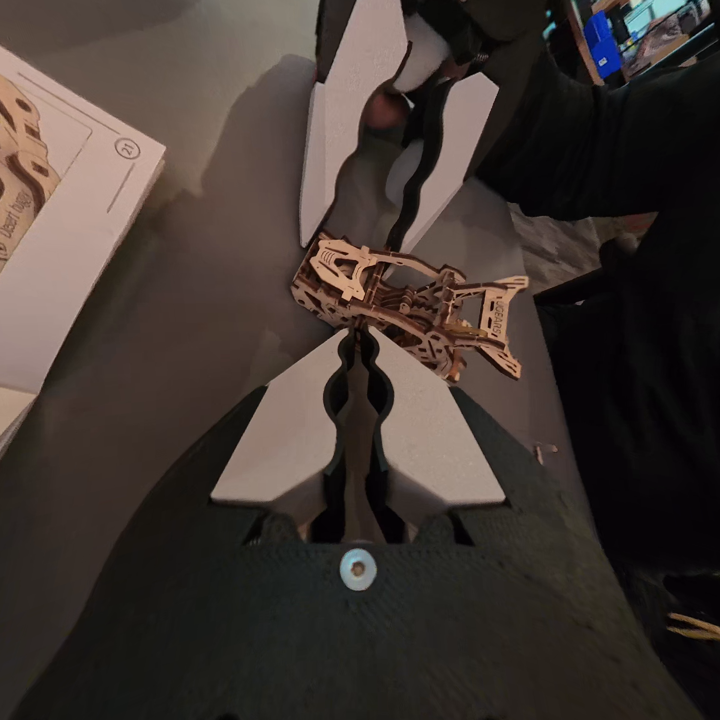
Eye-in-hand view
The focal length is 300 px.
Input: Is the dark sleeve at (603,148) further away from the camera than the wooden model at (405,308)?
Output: Yes.
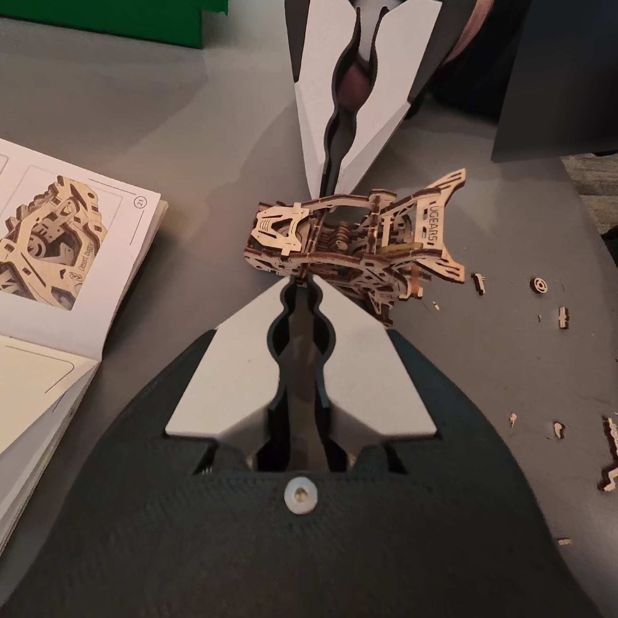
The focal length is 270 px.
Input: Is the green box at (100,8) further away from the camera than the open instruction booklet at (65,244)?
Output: Yes.
